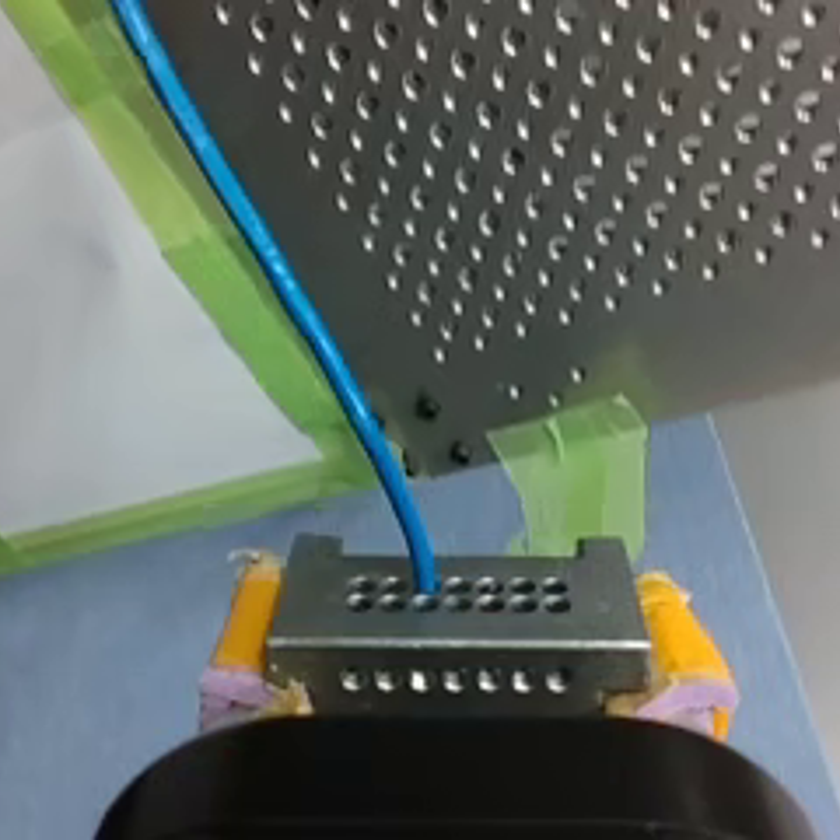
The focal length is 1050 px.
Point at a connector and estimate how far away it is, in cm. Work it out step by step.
Pixel: (453, 614)
Endpoints: (271, 623), (645, 623)
Apparent size = 645 - 271 = 374 px
Actual size ~ 4.0 cm
Depth = focal length * actual size / apparent size = 1050 * 4.0 / 374 = 11.2 cm
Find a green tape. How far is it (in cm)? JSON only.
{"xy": [197, 264], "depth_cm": 45.1}
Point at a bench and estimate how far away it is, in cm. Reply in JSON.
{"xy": [754, 159], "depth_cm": 36.6}
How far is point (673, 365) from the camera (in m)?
0.43
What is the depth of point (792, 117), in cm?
35.3
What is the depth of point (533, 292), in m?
0.42
